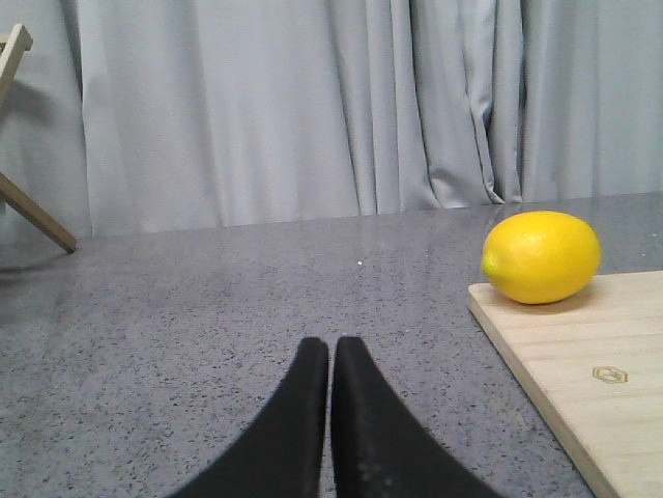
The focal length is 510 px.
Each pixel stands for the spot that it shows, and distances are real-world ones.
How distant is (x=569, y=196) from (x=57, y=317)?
67.3 centimetres

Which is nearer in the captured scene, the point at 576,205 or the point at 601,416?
the point at 601,416

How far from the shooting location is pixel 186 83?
68.5 cm

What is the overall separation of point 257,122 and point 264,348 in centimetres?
40.7

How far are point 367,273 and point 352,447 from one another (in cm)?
43.7

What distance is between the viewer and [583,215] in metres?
0.652

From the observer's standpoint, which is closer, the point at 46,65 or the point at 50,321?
the point at 50,321

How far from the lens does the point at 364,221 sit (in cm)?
70.2

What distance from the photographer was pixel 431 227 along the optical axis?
0.650 meters

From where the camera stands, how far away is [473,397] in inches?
11.86

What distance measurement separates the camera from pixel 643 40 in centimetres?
70.7

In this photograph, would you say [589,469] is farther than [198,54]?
No

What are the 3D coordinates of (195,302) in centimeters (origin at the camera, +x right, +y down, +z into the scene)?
(-12.6, 6.8, 47.2)

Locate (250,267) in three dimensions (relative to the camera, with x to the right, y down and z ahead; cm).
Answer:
(-8.9, 4.3, 55.6)

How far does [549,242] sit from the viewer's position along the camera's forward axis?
13.50 inches

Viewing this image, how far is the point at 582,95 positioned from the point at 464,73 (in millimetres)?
188

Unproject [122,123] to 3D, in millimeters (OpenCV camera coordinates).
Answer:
(-280, -139, 687)

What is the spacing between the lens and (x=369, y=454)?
70mm

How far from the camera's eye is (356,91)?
2.316ft

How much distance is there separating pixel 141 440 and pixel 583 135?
27.38 inches

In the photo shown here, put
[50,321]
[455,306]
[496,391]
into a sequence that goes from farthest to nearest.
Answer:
[50,321]
[455,306]
[496,391]

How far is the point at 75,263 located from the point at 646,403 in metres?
0.594

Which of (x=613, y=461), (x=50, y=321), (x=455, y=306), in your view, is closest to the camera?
(x=613, y=461)
